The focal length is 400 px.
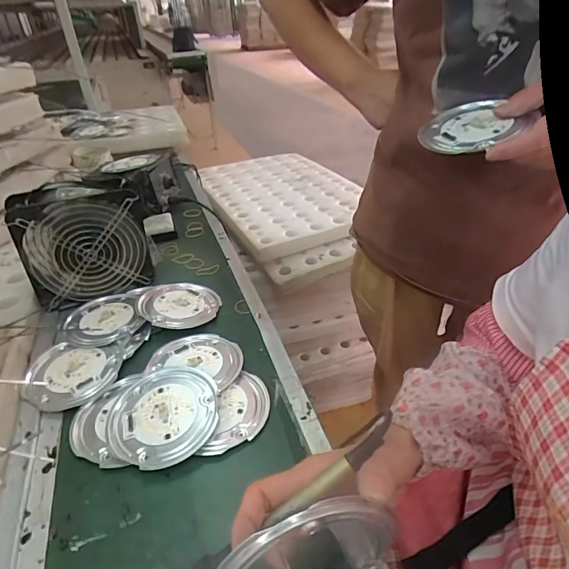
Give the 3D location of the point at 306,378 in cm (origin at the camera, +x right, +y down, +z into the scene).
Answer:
(6.1, 26.3, 111.1)

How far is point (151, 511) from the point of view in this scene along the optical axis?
1.059ft

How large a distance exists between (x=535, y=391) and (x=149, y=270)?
0.49 meters

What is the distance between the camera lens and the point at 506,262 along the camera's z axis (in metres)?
0.48

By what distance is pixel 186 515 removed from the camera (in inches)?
12.74

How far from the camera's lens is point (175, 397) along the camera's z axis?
1.296 ft

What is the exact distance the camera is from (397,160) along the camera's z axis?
51.8cm

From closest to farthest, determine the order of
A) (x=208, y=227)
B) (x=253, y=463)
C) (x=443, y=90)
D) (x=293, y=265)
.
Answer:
1. (x=253, y=463)
2. (x=443, y=90)
3. (x=208, y=227)
4. (x=293, y=265)

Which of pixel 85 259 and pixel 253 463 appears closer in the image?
pixel 253 463

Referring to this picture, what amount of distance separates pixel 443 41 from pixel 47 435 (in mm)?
565

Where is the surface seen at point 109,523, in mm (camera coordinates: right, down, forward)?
(-139, 190, 317)

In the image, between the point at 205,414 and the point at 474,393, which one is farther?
the point at 205,414

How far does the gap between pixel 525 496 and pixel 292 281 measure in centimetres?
56.3

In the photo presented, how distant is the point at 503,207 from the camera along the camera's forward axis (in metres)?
0.45

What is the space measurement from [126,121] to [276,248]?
62.3 cm

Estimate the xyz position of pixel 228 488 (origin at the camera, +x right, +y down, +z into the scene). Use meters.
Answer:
(-0.048, 0.175, 0.342)

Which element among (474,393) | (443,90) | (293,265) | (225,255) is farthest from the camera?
(293,265)

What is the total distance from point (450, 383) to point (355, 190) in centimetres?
79.3

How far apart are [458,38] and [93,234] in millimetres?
474

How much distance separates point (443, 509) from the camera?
39.5cm

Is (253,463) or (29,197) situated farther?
(29,197)

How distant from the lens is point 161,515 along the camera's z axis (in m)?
0.32

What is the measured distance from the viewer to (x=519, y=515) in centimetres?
31.6
